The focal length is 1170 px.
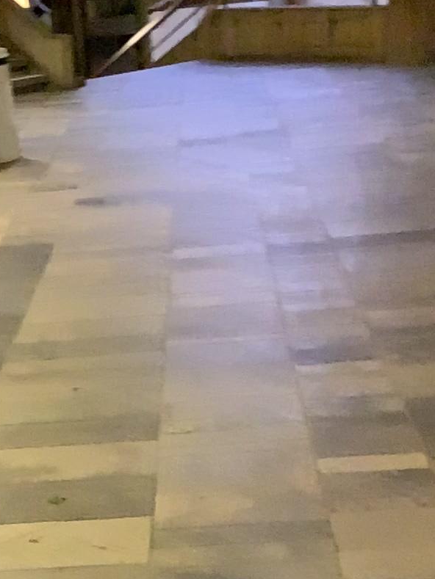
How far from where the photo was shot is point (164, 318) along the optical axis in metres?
4.60

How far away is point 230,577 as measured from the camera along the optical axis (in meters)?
2.69

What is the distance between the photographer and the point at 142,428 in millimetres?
3567

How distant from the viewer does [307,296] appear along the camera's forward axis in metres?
4.73

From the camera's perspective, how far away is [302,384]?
3828 millimetres

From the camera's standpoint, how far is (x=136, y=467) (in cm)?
330
